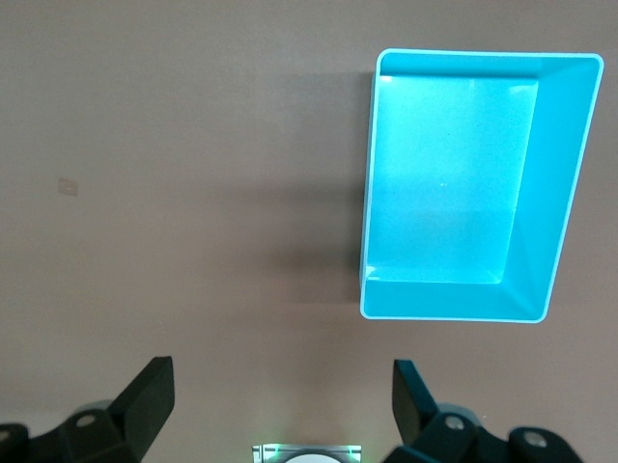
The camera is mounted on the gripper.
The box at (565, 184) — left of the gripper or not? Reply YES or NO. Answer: NO
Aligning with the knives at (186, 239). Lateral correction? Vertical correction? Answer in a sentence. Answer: I can't tell, because I don't see any knives.
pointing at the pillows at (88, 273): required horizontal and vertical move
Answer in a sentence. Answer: This photo doesn't show any pillows.
